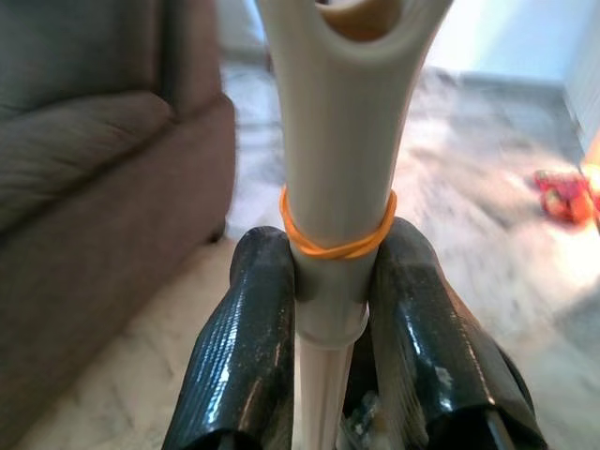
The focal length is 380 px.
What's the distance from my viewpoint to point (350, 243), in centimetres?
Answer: 7.6 centimetres from the camera.
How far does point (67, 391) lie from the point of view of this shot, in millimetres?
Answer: It's 840 millimetres away.
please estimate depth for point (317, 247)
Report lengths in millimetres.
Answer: About 78 millimetres from the camera.
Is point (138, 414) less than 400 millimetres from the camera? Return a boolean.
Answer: false
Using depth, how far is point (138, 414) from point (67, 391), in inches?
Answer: Best guess: 7.0 inches.
